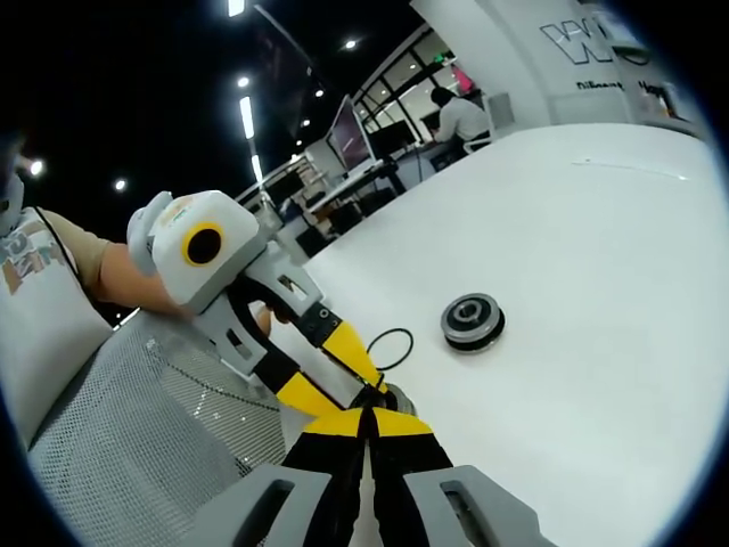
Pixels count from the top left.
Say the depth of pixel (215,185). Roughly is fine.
The depth is 346cm.
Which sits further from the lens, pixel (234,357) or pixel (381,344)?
It's pixel (381,344).
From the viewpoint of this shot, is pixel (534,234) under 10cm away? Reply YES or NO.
NO
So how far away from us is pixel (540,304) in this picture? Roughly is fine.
It's about 14cm away.
